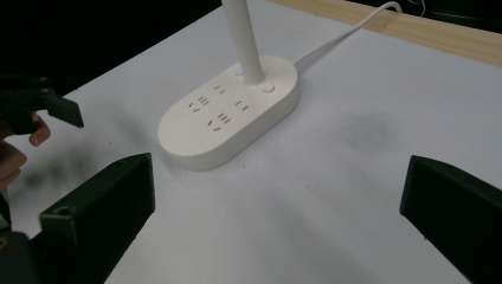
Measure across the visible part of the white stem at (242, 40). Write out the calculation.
True span: about 2.0 cm
Endpoints: (234, 43), (254, 38)
Span in the image = sqrt((254 - 234)^2 + (43 - 38)^2) = 21 px
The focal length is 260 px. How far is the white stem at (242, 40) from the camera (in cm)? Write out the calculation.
Depth = focal length * true span / span in the image = 260 * 2.0 / 21 = 24.8 cm
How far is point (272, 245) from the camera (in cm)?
21.2
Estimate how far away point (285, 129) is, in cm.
28.6
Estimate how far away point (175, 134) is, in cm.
27.7
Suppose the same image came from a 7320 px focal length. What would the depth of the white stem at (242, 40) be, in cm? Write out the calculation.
Depth = focal length * true span / span in the image = 7320 * 2.0 / 21 = 697.1 cm
